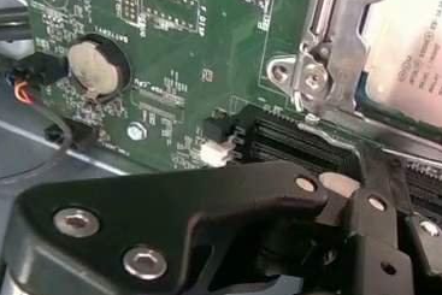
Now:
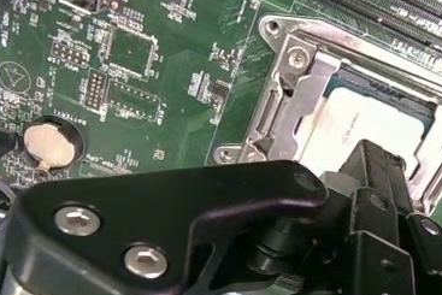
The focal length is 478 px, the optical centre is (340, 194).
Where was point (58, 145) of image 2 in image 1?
[100, 67]
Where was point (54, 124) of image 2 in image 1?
[93, 42]
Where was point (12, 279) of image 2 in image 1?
on the gripper
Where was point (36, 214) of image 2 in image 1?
on the gripper
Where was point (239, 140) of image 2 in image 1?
[293, 48]
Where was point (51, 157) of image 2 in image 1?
[96, 82]
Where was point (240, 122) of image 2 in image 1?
[293, 23]
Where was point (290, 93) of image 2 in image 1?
out of view
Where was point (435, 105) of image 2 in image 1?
out of view
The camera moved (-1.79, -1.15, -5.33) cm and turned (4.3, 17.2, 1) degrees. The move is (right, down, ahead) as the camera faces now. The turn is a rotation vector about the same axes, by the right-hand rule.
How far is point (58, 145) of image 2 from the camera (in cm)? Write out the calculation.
Same point in image 1: (100, 67)
Lens distortion: small
Corrected for the turn = (100, 67) rotated by (-4.3, -17.2, -1) degrees = (-114, 86)
Parallax in x = -114 − 58 = -172 px
Pixels from centre = -114 − 340 = -454 px
Depth = (focal length × move right − pixels from centre × move ahead) / parallax = (478 × (-1.79) − (-454) × (-5.33)) / (-172) = (-855.62 − 2419.82) / (-172) = -3275.44 / (-172) = 19.0 cm
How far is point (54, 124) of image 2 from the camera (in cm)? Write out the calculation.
Same point in image 1: (93, 42)
Lens distortion: small
Corrected for the turn = (93, 42) rotated by (-4.3, -17.2, -1) degrees = (-124, 56)
Parallax in x = -124 − 54 = -178 px
Pixels from centre = -124 − 340 = -464 px
Depth = (focal length × move right − pixels from centre × move ahead) / parallax = (478 × (-1.79) − (-464) × (-5.33)) / (-178) = (-855.62 − 2473.12) / (-178) = -3328.74 / (-178) = 18.7 cm
